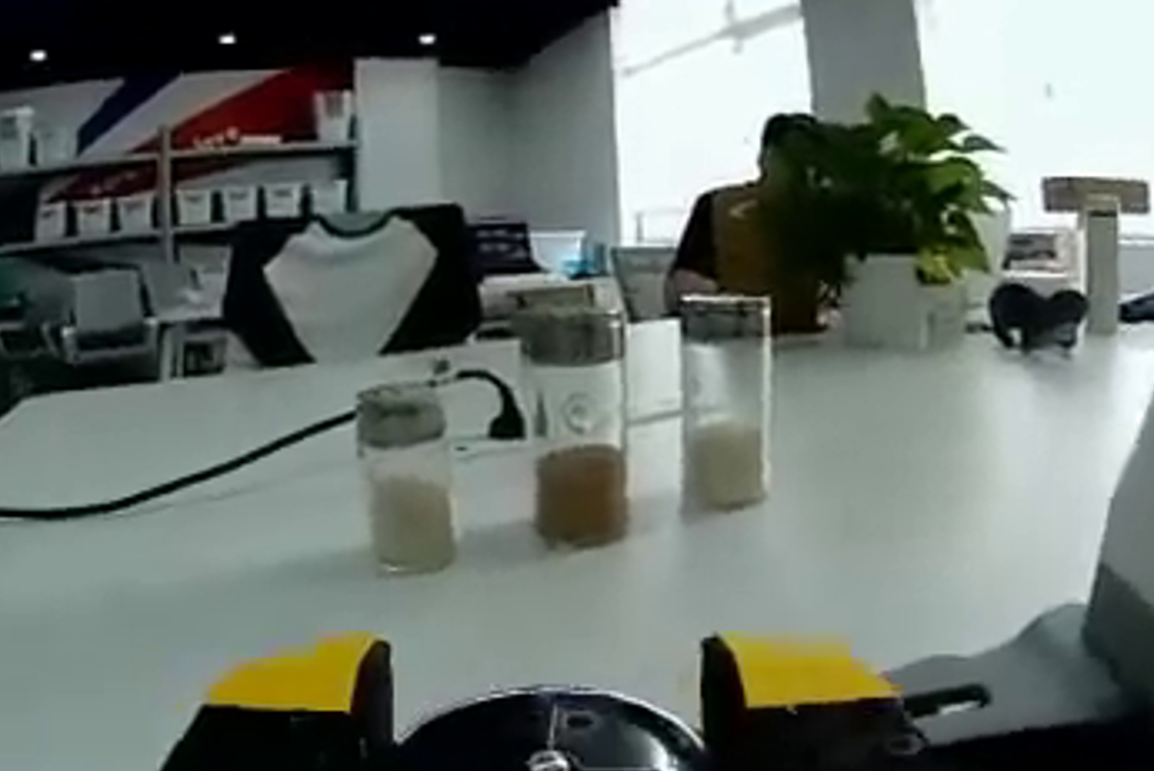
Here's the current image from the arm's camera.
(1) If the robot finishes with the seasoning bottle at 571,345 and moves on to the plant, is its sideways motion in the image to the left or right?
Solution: right
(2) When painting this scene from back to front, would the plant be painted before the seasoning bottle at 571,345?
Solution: yes
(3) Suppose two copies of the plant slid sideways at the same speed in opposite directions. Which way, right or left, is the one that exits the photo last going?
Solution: left
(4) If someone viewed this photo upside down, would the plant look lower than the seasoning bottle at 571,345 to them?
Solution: yes
